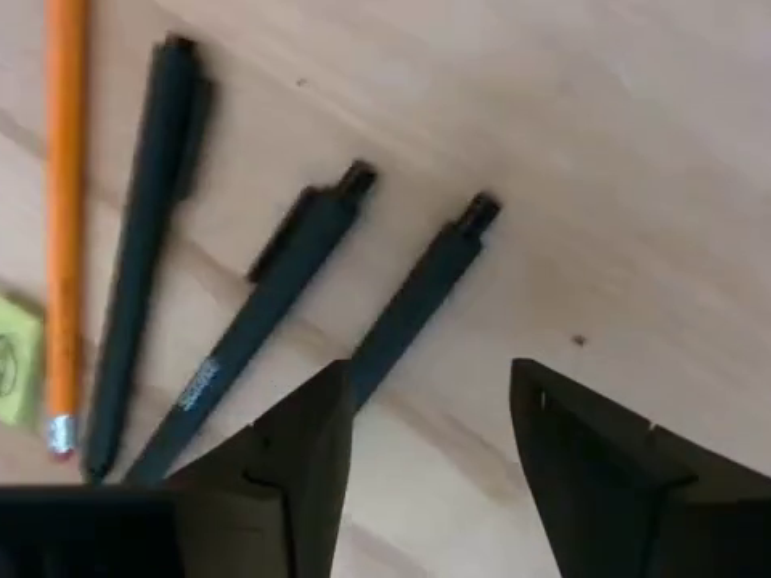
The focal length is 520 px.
Looking at the wrist feed, should the fingers be moved up or down to point at the black pen at pixel <453, 249>? -> up
Is the orange pencil further left than the gripper is? -> Yes
What distance is the orange pencil from the camera at? Report lengths in inches. -> 6.0
Relative to the gripper, how far over to the left or right is the black pen at pixel <453, 249>? Report lengths in inches. -> 0.2 to the right
Along the line the hand is pointing, how far ahead of the fingertips does the black pen at pixel <453, 249> lie? Report lengths in inches. -> 0.4
